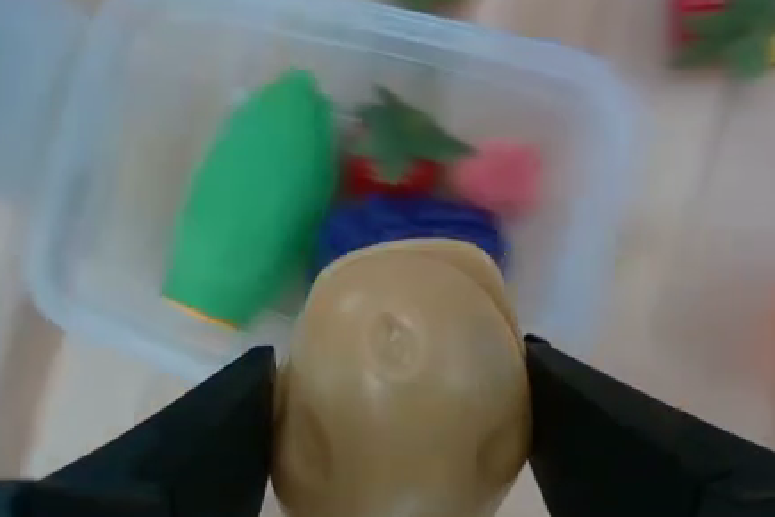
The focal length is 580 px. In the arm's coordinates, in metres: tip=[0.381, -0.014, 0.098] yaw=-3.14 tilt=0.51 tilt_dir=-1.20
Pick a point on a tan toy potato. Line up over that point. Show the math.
Tan toy potato: pixel (403, 409)
Going straight down, the gripper lands at: (392, 369)
Error right in the picture ≈ 0.005 m
Error up in the picture ≈ -0.005 m
Picture right, in the arm's axes = (cos(yaw), sin(yaw)) = (cos(-3.14), sin(-3.14)) = (-1.000, -0.002)
Picture up, in the arm's axes = (-sin(yaw), cos(yaw)) = (0.002, -1.000)
Move = error right × picture right + error up × picture up = 0.005 × (-1.000, -0.002) + (-0.005) × (0.002, -1.000) = (-0.005, 0.005) m
New position = tip + move = (0.381, -0.014) + (-0.005, 0.005) = (0.376, -0.009) m
Length of the move = √((-0.005)² + 0.005²) = 0.007 m
Lined up already (within 0.02 m)? 0.007 < 0.02, so yes
